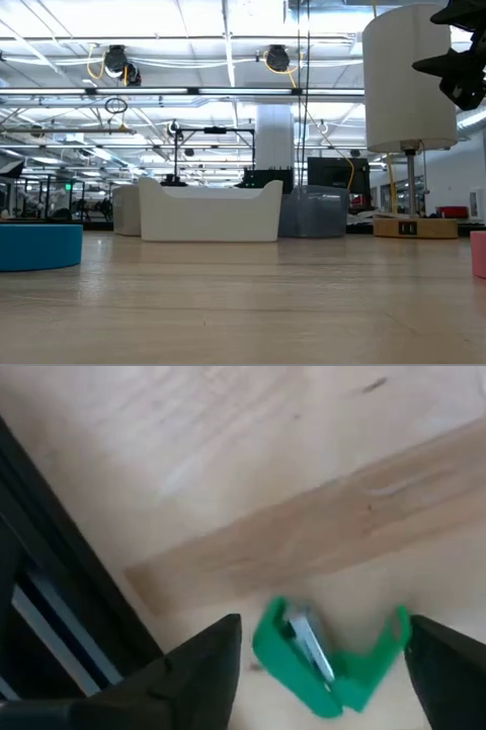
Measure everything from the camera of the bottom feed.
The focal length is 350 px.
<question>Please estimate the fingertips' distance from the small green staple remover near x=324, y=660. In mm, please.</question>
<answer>11mm.</answer>
